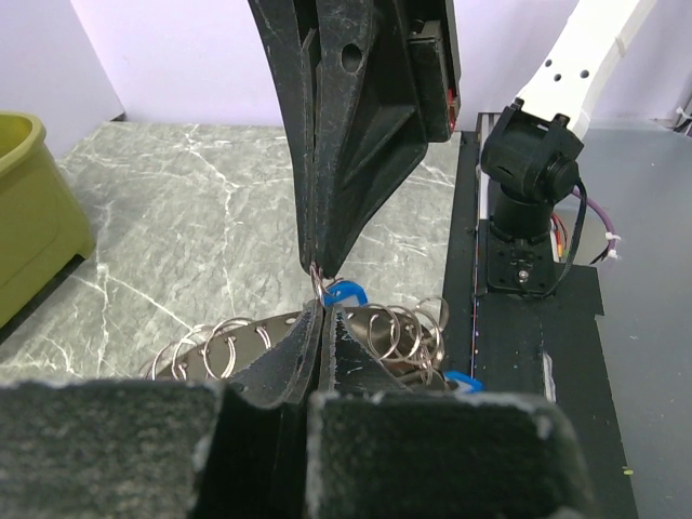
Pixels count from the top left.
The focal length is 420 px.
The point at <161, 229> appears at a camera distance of 23 in.
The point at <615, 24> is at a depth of 14 in.
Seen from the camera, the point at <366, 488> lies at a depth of 1 in.
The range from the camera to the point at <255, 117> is 32 in.
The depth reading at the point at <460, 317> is 17 in.
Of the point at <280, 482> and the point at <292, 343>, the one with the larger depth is the point at <292, 343>.
